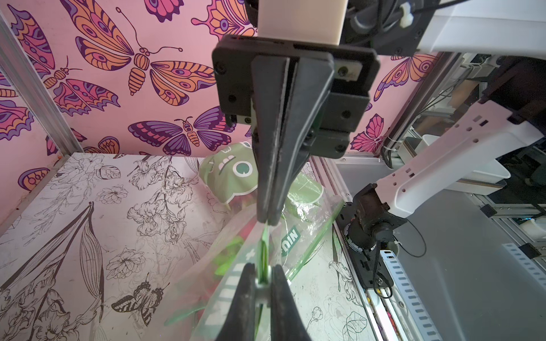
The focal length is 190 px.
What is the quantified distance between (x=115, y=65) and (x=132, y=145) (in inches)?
8.80

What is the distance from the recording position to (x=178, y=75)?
47.3 centimetres

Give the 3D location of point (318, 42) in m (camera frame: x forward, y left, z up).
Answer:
(0.115, -0.033, 0.070)

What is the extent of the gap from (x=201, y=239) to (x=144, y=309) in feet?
0.46

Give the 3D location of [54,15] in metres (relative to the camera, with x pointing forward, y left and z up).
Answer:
(0.378, 0.417, 0.283)

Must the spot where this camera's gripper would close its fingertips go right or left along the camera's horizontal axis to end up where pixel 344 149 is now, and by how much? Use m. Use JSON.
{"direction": "right", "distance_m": 0.061}

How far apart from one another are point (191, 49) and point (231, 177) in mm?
292

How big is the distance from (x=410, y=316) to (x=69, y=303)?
2.032ft

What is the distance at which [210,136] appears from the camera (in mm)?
598

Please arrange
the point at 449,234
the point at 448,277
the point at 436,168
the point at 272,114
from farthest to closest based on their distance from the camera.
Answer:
the point at 449,234
the point at 448,277
the point at 436,168
the point at 272,114

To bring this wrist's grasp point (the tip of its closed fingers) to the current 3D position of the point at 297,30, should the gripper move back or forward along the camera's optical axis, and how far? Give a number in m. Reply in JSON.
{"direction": "forward", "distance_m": 0.018}

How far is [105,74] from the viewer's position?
1.496 ft

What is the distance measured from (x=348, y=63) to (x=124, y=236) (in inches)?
19.37

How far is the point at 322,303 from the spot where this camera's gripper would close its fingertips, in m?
0.36

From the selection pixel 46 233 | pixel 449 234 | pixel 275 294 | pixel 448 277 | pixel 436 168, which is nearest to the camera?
pixel 275 294

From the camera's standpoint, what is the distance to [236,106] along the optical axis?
13.5 centimetres

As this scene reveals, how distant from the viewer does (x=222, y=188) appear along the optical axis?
421 mm

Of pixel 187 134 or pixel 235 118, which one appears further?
pixel 187 134

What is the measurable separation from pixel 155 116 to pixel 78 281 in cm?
38.0

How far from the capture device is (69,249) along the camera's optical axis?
1.221 ft

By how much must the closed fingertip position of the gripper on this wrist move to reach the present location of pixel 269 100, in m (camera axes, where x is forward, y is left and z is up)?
(0.003, -0.002, 0.083)

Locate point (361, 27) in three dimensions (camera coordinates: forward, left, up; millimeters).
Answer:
(155, -79, 106)

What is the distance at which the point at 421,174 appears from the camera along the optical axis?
1.027ft

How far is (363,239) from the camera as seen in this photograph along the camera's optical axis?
420 mm

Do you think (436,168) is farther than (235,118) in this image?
Yes

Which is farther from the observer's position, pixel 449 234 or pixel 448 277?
pixel 449 234

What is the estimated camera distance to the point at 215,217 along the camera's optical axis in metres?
0.46
